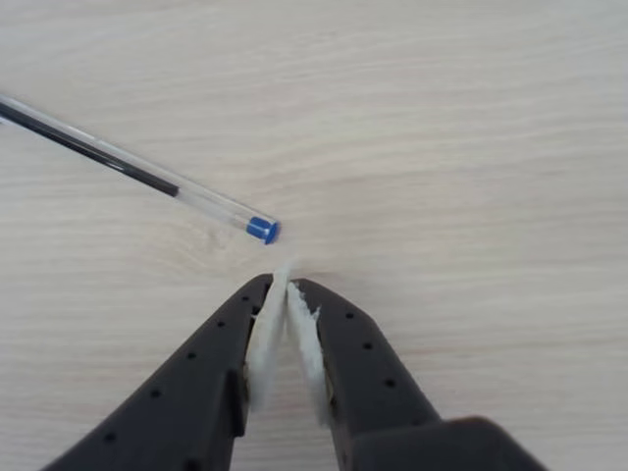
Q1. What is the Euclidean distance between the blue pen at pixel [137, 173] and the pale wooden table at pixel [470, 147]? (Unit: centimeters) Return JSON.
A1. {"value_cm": 12.1}

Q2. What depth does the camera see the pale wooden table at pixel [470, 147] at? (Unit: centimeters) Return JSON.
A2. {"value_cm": 12.0}

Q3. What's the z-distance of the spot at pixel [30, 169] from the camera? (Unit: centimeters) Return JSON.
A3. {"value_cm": 13.4}

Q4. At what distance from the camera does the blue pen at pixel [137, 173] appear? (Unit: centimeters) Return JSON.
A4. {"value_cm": 12.9}

